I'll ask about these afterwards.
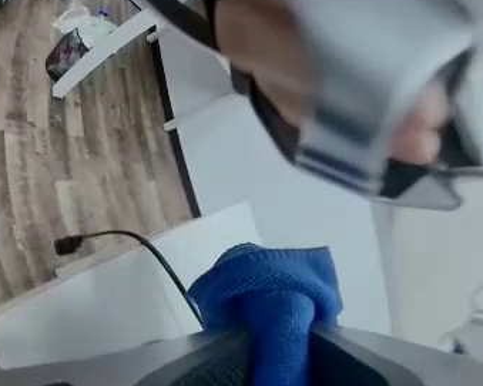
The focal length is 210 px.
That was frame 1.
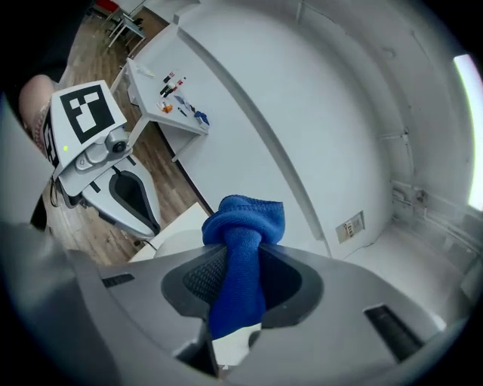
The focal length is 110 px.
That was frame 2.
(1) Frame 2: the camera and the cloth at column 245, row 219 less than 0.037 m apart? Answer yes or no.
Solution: no
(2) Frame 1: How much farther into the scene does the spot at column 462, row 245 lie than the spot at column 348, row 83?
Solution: Approximately 0.94 m.
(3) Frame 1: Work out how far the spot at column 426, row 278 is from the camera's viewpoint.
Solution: Depth: 1.10 m.
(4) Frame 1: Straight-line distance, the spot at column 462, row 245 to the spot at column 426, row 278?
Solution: Roughly 0.37 m in a straight line.
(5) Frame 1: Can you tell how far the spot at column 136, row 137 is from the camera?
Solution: 1.38 m or so.
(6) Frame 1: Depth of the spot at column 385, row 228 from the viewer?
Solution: 1.32 m from the camera.
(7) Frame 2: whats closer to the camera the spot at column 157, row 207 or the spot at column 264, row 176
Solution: Pretty sure it's the spot at column 157, row 207.
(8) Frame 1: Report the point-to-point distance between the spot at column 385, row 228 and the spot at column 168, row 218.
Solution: They're about 1.53 m apart.
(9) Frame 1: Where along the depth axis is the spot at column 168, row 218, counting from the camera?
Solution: Roughly 1.45 m from the viewpoint.
